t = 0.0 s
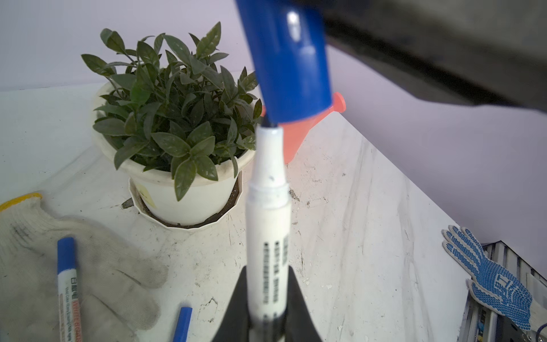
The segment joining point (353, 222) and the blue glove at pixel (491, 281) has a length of thirty-one centimetres.
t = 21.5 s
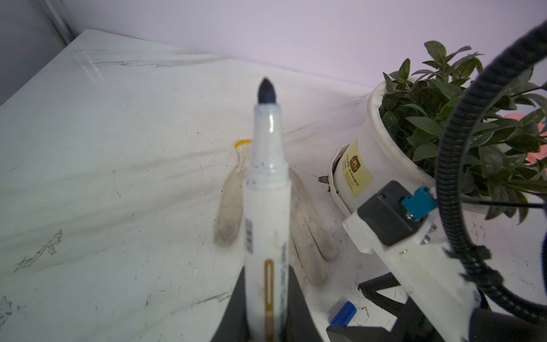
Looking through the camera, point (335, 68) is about forty-five centimetres away.
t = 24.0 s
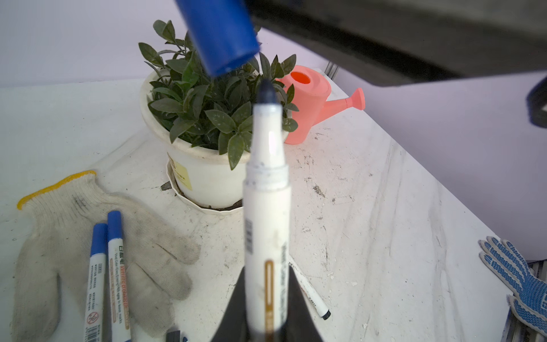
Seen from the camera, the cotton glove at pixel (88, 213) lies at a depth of twenty-four centimetres.
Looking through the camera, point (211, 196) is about twenty-six centimetres away.
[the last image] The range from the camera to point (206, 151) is seventeen centimetres.
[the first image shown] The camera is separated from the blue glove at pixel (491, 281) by thirty-nine centimetres.
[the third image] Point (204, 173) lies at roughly twenty-one centimetres from the camera.
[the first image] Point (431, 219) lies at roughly forty-five centimetres from the camera.
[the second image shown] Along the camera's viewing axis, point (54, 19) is thirty-eight centimetres out.
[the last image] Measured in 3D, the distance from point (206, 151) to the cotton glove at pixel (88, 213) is nineteen centimetres.
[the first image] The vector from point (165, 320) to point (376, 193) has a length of forty-four centimetres.
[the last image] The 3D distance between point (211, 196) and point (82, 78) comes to thirty-five centimetres.
